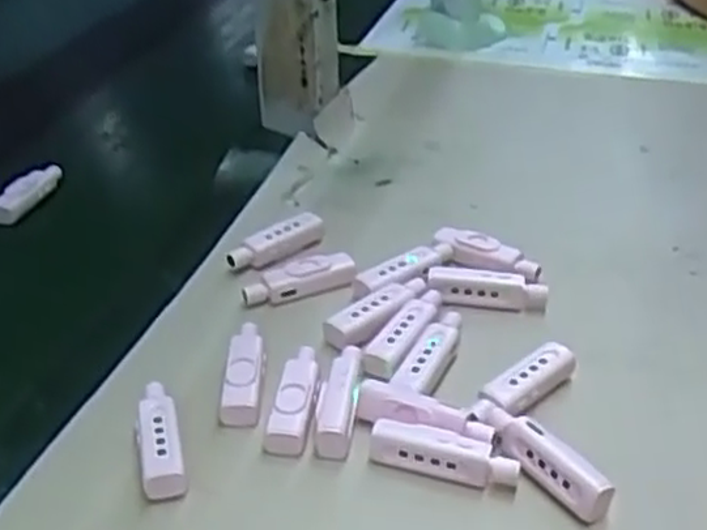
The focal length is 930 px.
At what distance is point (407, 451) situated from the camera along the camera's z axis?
35.4 centimetres

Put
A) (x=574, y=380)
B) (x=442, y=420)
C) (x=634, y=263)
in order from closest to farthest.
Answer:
(x=442, y=420) < (x=574, y=380) < (x=634, y=263)

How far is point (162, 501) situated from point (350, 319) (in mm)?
119

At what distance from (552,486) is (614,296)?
0.435 ft

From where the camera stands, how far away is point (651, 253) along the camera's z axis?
1.576ft

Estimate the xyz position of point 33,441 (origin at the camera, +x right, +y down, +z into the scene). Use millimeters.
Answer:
(-130, 72, 378)

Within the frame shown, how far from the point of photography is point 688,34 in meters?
0.783

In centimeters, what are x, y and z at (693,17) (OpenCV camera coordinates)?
(29.1, -21.2, 80.1)

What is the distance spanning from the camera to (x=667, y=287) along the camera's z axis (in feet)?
1.499

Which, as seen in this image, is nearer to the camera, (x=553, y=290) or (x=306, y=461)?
(x=306, y=461)

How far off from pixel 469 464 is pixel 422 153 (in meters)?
0.290

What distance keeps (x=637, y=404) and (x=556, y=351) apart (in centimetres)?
4.9

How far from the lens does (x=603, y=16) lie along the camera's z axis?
798mm

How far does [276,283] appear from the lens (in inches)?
17.70

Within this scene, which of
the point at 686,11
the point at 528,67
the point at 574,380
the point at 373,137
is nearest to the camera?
the point at 574,380

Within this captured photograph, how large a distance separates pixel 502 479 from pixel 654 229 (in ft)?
0.685

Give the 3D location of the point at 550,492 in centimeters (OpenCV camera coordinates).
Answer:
(7.3, 8.4, 34.3)

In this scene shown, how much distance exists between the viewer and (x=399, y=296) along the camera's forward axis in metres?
0.433

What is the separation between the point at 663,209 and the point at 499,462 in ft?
0.758

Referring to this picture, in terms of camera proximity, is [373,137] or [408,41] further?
[408,41]

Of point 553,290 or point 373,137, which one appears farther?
point 373,137

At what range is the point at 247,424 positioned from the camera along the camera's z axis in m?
0.380

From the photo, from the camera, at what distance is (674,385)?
40.9cm
